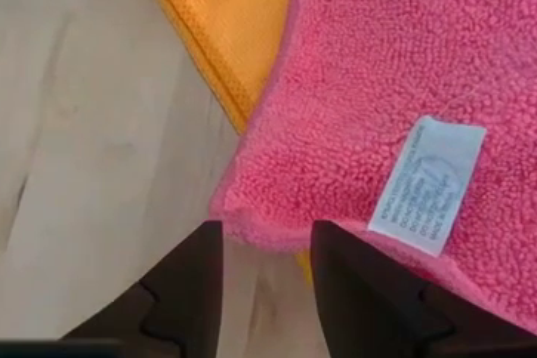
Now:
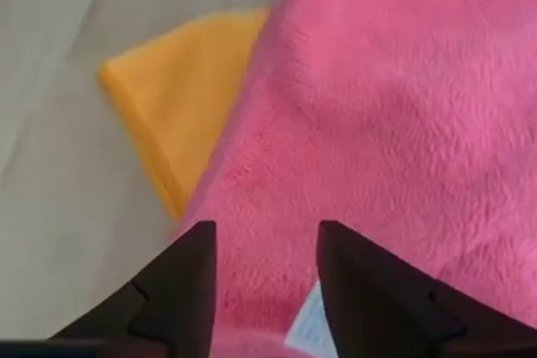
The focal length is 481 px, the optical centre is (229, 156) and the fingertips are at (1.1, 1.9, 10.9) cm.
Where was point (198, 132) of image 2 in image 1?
[253, 12]
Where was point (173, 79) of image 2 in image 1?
out of view
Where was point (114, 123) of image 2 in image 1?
[159, 12]
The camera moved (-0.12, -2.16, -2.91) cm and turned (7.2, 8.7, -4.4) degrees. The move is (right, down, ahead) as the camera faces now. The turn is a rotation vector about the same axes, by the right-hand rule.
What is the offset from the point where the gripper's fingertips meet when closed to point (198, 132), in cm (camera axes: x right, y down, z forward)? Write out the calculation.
In image 1: (253, 12)
Lens distortion: small
Corrected for the turn = (253, 12) rotated by (-7.2, -8.7, 4.4) degrees = (189, 75)
Parallax in y = 75 - 132 = -57 px
Pixels from centre = 75 - 156 = -81 px
Depth = (focal length · move down - pixels from centre · move ahead) / parallax = (481 · (-2.16) - (-81) · (-2.91)) / (-57) = (-1038.96 - 235.71) / (-57) = -1274.67 / (-57) = 22.4 cm
Right of the camera = (x - centre x) · depth / focal length = (198 - 229) · 22.4 / 481 = -1.4 cm
Down from the camera = (y - centre y) · depth / focal length = (132 - 156) · 22.4 / 481 = -1.1 cm
From the fingertips = (right, down, depth) - fingertips = (-1.4, -1.1, 22.4) - (1.1, 1.9, 10.9) = (-2.5, -3.0, 11.5) cm
Between the fingers? no
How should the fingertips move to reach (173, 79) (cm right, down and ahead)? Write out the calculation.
In image 1: out of view, so can't triangulate
Estimated depth ≈ 23.4 cm
Right of the camera = (x - centre x) · depth / focal length = (173 - 229) · 23.4 / 481 = -2.7 cm
Down from the camera = (y - centre y) · depth / focal length = (79 - 156) · 23.4 / 481 = -3.7 cm
From the fingertips = (right, down, depth) - fingertips = (-2.7, -3.7, 23.4) - (1.1, 1.9, 10.9) = (-3.8, -5.6, 12.5) cm
Between the fingers? no
